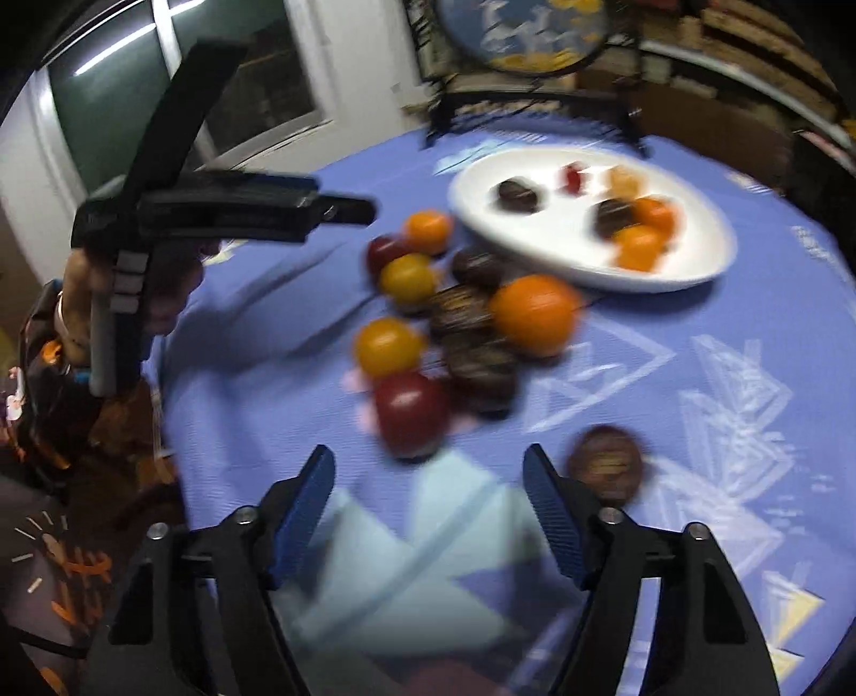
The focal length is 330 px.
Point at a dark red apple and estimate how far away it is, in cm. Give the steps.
Position in the image: (411, 405)
Edges: (407, 372), (421, 456)
Apparent size = √((421 - 407)² + (456 - 372)²) = 85 px
True size ≈ 3.6 cm
Depth = focal length × true size / apparent size = 330 × 3.6 / 85 = 14.0 cm
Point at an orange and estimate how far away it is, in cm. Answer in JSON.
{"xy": [536, 310], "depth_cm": 14.6}
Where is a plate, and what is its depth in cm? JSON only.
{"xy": [557, 240], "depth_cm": 22.8}
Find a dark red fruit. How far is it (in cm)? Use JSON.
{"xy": [575, 170], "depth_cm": 25.6}
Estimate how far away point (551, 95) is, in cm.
39.2
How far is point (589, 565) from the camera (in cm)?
6.0
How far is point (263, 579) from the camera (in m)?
0.058
